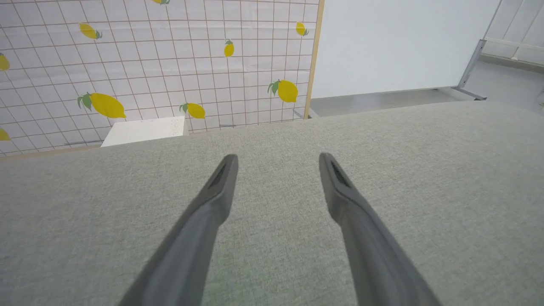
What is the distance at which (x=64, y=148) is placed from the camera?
64.8 cm

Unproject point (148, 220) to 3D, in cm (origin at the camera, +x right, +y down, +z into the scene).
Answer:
(-8.6, 5.4, 14.4)

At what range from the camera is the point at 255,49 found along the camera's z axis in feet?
2.144

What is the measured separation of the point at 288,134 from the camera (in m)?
0.252

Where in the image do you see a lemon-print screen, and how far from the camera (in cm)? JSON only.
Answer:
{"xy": [157, 64], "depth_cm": 59.9}

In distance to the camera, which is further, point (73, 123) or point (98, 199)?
point (73, 123)

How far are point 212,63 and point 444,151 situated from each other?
0.617 meters

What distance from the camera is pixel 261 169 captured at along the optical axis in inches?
7.59

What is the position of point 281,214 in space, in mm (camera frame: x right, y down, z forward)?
(8, 51, 151)

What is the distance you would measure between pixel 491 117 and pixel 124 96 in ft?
2.836

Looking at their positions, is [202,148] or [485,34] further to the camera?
[485,34]

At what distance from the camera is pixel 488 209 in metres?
0.159

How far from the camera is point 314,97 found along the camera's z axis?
103.1cm

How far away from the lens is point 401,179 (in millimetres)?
185

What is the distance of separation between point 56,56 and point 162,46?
0.270 metres

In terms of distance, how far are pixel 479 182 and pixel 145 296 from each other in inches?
10.42

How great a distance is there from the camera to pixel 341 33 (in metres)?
0.884

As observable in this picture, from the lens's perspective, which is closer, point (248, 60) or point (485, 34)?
point (248, 60)
